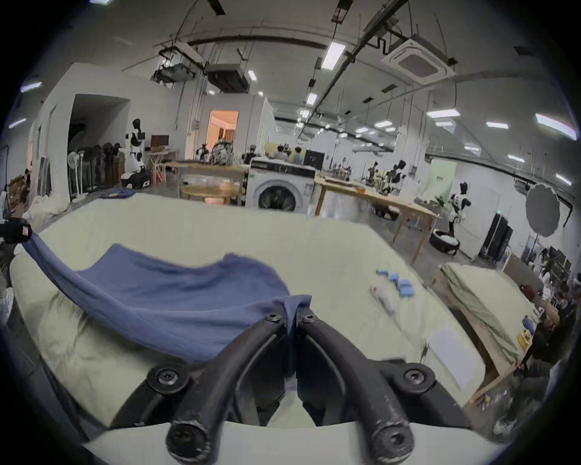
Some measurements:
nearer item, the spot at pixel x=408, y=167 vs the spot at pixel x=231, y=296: The spot at pixel x=231, y=296.
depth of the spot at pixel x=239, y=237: 2.3 feet.
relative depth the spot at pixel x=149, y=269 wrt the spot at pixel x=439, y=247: -7.5 feet.
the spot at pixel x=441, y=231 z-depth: 9.3 feet.
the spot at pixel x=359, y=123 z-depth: 22.7 feet.
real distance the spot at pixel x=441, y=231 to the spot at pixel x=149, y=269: 14.8 feet.
